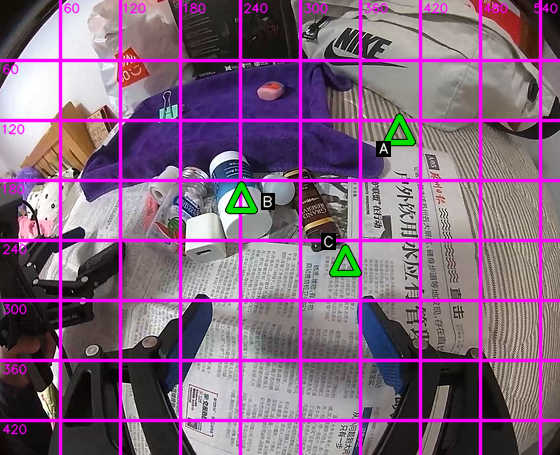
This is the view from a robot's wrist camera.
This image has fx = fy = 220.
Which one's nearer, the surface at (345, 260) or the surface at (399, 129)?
The closer one is the surface at (345, 260).

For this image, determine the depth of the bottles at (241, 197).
152mm or so.

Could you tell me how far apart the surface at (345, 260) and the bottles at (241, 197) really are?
~86mm

